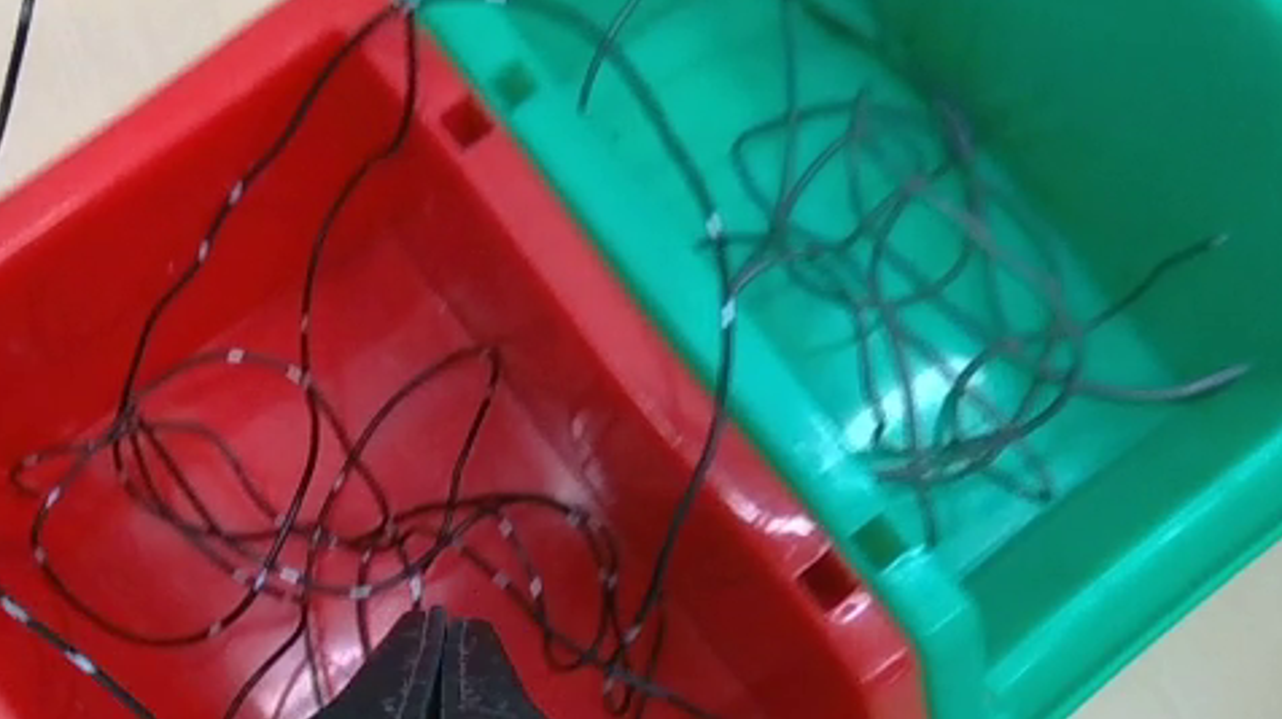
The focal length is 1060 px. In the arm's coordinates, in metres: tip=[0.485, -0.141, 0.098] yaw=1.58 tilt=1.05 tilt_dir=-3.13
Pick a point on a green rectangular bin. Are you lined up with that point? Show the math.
Green rectangular bin: pixel (1121, 17)
Spot straight below the gripper: (465, 652)
Gap right in the picture ≈ 0.120 m
Gap up in the picture ≈ 0.109 m
Picture right, in the arm's axes = (cos(yaw), sin(yaw)) = (cos(1.58), sin(1.58)) = (-0.009, 1.000)
Picture up, in the arm's axes = (-sin(yaw), cos(yaw)) = (-1.000, -0.009)
Move = gap right × picture right + gap up × picture up = 0.120 × (-0.009, 1.000) + 0.109 × (-1.000, -0.009) = (-0.110, 0.119) m
New position = tip + move = (0.485, -0.141) + (-0.110, 0.119) = (0.375, -0.022) m
Distance to move = √((-0.110)² + 0.119²) = 0.162 m
Lined up (within 0.02 m)? 0.162 ≥ 0.02, so no
